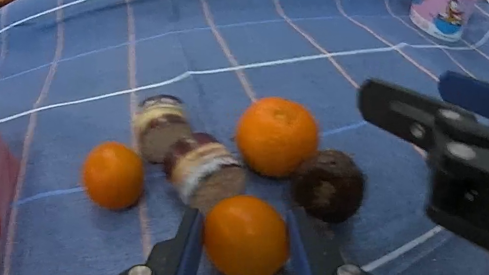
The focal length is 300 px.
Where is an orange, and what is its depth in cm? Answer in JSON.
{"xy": [246, 237], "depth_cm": 11.0}
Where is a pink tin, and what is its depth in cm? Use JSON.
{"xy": [442, 8], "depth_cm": 30.5}
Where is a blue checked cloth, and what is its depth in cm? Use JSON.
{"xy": [61, 67], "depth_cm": 25.9}
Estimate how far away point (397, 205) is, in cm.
15.3
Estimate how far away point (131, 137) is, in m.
0.191
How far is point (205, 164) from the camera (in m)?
0.136
